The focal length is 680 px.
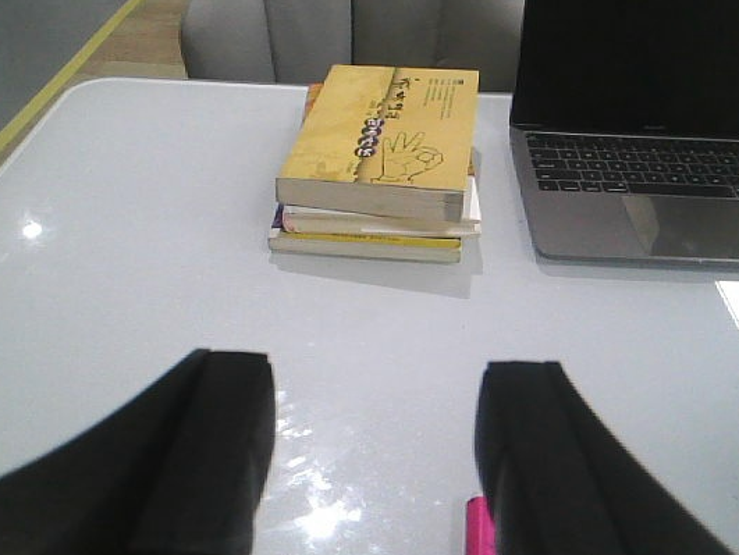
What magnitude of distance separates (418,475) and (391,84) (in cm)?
38.1

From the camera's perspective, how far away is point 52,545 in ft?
0.215

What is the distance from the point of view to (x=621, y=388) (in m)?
0.452

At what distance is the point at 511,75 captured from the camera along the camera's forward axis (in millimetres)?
914

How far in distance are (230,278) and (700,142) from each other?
1.593 feet

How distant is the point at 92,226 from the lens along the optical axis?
22.63 inches

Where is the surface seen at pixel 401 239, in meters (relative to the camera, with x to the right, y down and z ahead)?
(0.025, -0.030, 0.539)

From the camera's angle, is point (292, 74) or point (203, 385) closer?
point (203, 385)

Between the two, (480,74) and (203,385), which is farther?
(480,74)

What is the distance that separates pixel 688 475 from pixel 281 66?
80.4cm

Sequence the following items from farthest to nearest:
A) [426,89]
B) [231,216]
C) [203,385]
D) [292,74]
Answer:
[292,74] > [426,89] > [231,216] > [203,385]

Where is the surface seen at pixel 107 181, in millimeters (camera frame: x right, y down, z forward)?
(-238, -88, 625)

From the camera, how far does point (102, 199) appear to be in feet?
1.982

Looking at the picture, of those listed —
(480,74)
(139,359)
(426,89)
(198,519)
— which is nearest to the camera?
(198,519)

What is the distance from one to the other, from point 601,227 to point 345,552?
344 mm

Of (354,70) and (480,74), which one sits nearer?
(354,70)

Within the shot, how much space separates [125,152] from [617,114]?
19.32 inches

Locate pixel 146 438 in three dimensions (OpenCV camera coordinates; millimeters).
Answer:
(-27, 20, 86)

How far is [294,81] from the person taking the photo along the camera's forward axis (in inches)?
40.23

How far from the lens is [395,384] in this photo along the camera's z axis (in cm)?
45.3

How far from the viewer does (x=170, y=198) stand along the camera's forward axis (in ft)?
1.996

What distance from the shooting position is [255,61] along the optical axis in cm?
96.2

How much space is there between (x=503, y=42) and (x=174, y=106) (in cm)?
45.0
